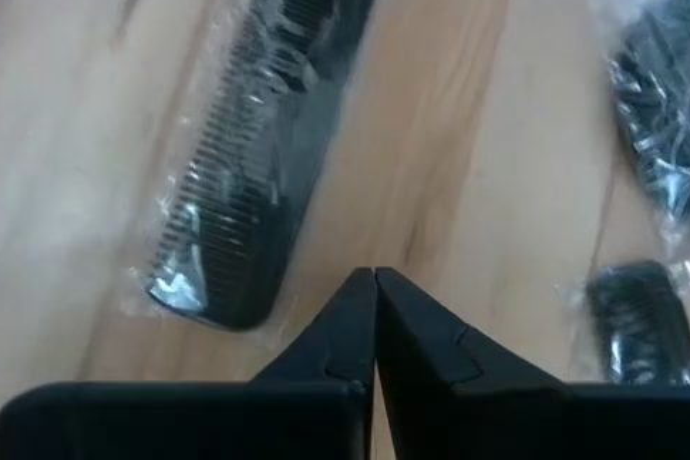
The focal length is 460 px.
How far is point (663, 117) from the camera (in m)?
0.134
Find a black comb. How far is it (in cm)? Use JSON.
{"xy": [246, 184], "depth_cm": 11.1}
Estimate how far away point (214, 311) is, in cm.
10.6
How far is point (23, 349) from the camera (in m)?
0.098
